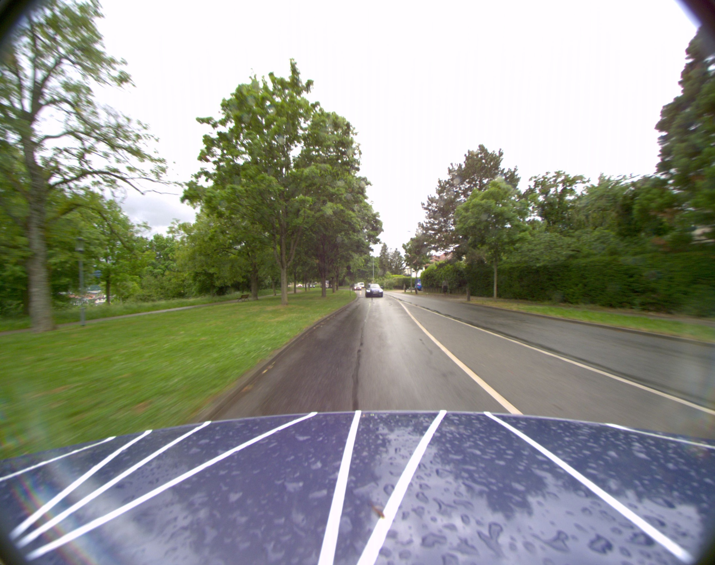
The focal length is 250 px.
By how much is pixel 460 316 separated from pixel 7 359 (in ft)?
46.1

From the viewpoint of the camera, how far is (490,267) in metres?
19.3

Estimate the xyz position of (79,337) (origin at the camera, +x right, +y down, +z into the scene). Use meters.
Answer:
(-8.94, 1.66, 8.04)

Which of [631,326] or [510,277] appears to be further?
[510,277]

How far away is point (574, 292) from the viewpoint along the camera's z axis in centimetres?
1212

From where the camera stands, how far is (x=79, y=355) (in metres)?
5.80

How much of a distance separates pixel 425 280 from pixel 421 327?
91.9 ft

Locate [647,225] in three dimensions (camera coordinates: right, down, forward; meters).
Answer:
(10.59, -2.19, 9.21)

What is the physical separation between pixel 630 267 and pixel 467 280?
41.1 feet

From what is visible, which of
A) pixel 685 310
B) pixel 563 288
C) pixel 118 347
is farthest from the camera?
pixel 563 288

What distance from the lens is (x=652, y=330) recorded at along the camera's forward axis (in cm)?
691

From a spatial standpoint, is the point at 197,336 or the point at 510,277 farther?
the point at 510,277

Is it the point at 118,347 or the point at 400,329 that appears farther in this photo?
the point at 400,329

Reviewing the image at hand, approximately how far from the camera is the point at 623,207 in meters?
11.3

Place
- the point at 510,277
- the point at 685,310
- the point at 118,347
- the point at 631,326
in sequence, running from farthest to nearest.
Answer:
the point at 510,277, the point at 685,310, the point at 631,326, the point at 118,347

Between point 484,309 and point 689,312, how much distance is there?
679cm

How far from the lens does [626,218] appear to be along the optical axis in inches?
470

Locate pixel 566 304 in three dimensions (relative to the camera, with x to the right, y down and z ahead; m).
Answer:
(10.83, 1.00, 13.10)

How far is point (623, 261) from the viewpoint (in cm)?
992

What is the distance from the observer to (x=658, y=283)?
8.93 meters

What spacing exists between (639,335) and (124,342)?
45.4 ft

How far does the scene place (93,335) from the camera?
8.21 m

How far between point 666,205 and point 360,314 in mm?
11854
